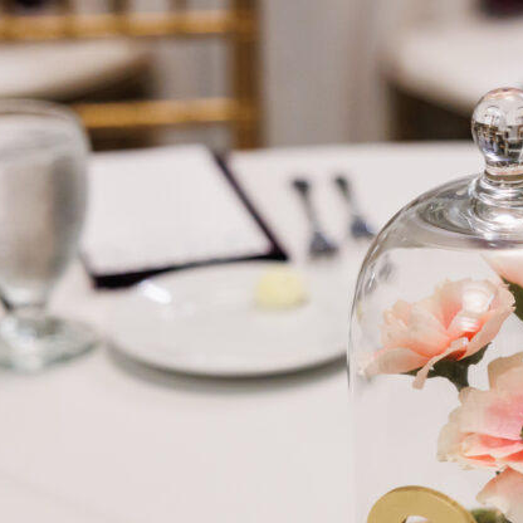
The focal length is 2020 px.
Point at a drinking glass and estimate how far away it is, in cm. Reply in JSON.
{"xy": [20, 220], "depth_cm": 122.6}
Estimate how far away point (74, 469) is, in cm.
114.4
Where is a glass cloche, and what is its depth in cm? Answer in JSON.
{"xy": [519, 396], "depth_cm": 91.5}
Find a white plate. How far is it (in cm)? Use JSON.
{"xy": [230, 322], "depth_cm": 128.7}
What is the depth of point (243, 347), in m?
1.26
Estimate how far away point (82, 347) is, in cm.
126.7
